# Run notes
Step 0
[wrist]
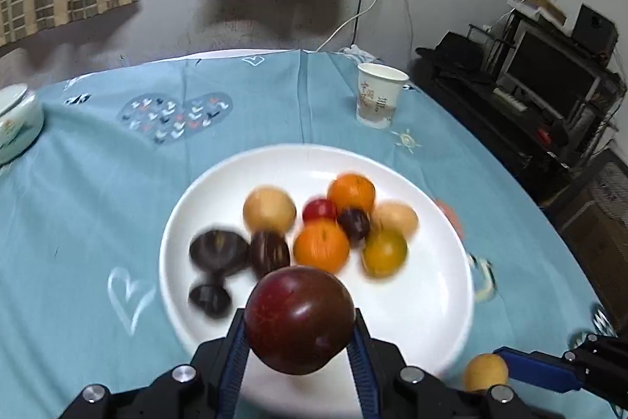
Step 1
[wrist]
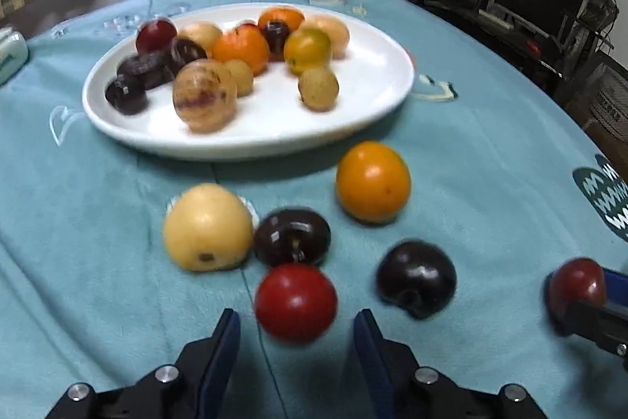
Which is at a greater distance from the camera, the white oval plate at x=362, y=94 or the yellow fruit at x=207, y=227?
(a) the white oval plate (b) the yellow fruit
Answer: a
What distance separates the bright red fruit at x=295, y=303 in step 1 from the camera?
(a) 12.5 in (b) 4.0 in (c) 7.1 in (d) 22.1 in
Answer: b
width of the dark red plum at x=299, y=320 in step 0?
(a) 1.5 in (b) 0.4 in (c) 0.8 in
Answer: a
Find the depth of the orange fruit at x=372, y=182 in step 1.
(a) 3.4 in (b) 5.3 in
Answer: b
